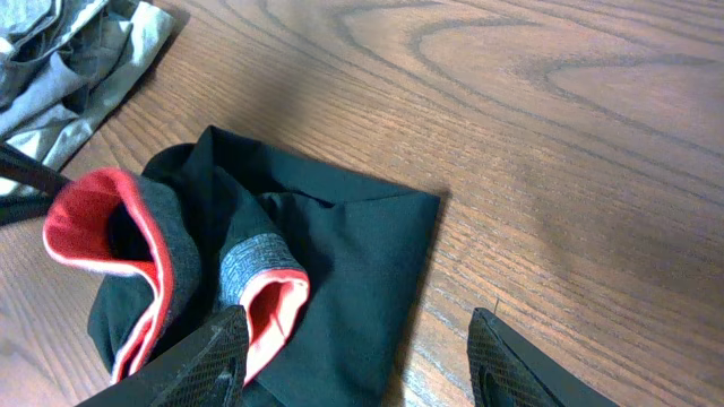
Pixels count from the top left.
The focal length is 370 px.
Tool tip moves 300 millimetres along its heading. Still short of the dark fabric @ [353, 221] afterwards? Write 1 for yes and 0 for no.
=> 0
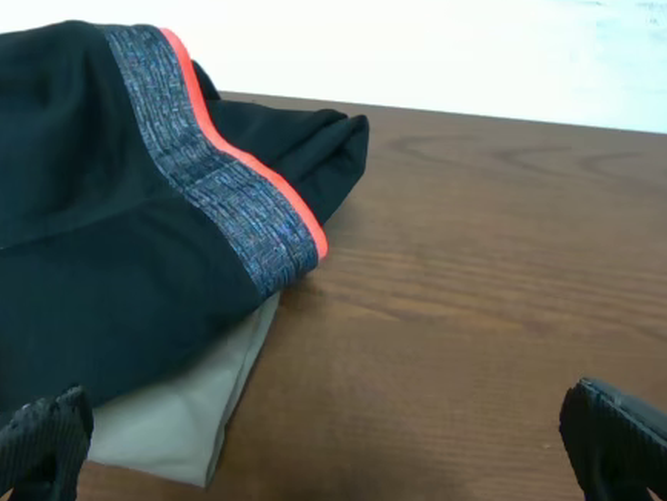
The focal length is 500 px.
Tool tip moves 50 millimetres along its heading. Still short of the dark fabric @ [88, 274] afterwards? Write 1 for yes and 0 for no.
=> 1
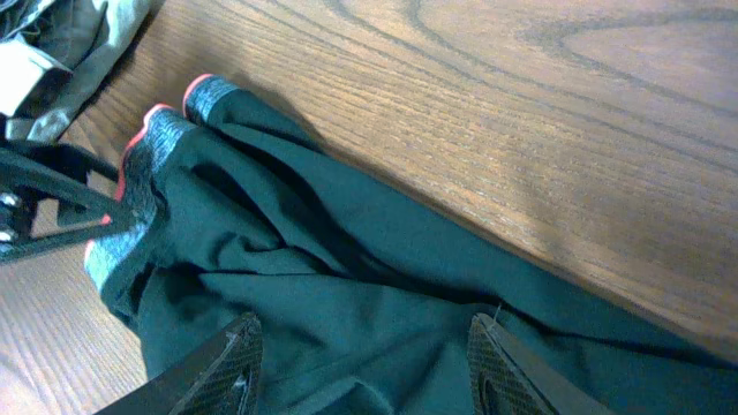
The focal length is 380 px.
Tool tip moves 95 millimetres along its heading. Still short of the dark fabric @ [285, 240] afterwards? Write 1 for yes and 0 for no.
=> 1
